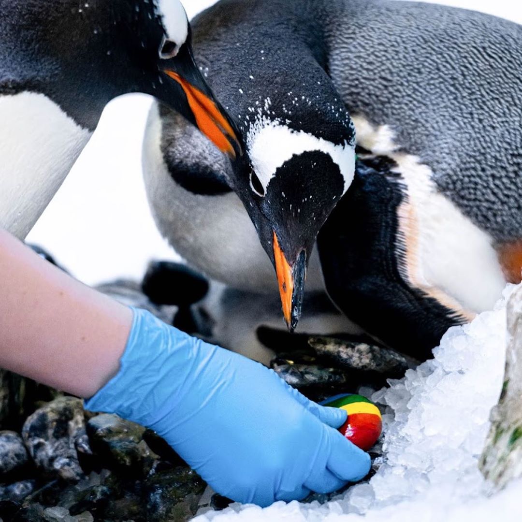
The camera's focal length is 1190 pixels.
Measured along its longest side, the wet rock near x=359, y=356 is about 3.0 inches.
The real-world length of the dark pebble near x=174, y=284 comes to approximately 2.3 inches.
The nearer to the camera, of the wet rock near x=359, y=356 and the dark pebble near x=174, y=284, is the wet rock.
